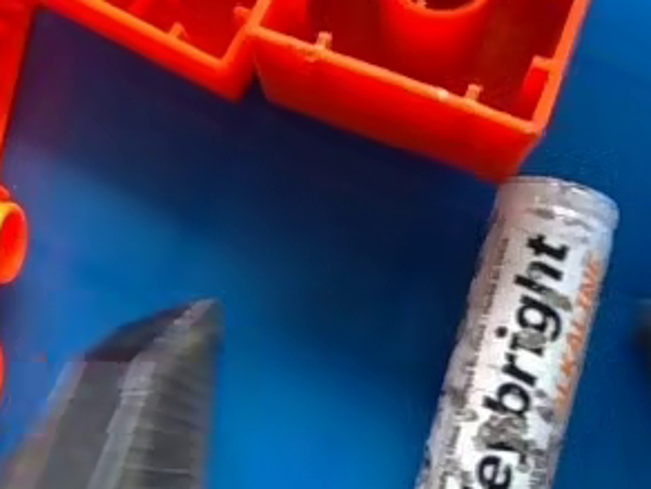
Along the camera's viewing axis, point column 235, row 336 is 0.113 m out.
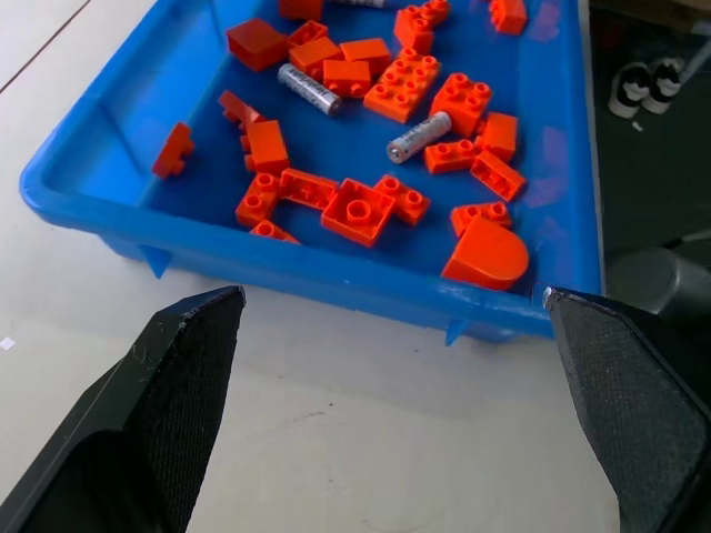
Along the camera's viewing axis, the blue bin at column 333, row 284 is 0.165 m out.
